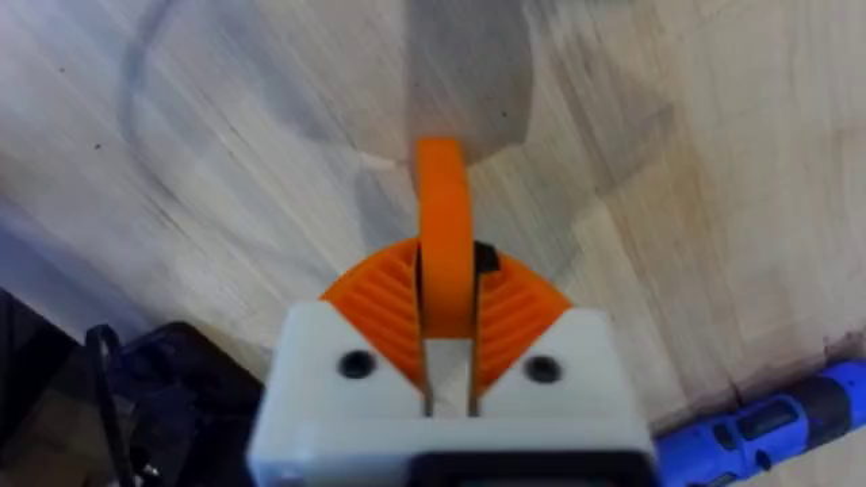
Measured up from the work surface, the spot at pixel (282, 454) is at 16.1 centimetres.
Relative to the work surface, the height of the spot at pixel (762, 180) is 0.0 centimetres.
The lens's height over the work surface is 21.2 centimetres.
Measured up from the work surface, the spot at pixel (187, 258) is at 0.0 centimetres.
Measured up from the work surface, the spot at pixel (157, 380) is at 1.7 centimetres.
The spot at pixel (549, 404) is 14.9 centimetres above the work surface.
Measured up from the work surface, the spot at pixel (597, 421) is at 15.5 centimetres.
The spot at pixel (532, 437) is 16.0 centimetres above the work surface.
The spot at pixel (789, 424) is 3.2 centimetres above the work surface.
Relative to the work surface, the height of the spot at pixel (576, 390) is 14.6 centimetres.
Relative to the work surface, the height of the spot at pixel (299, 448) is 16.0 centimetres.
